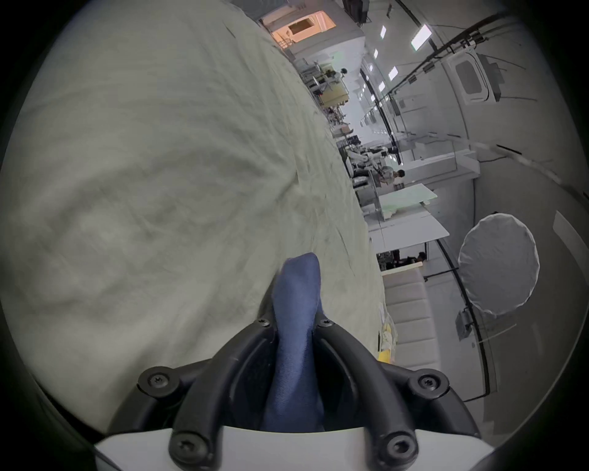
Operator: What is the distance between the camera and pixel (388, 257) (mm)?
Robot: approx. 3874 millimeters
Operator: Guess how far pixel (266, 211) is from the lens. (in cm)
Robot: approx. 14.8 centimeters
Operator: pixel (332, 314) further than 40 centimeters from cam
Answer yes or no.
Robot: no
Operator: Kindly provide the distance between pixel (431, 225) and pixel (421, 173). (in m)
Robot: approx. 3.304 meters
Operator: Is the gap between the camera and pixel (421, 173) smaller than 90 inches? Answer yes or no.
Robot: no
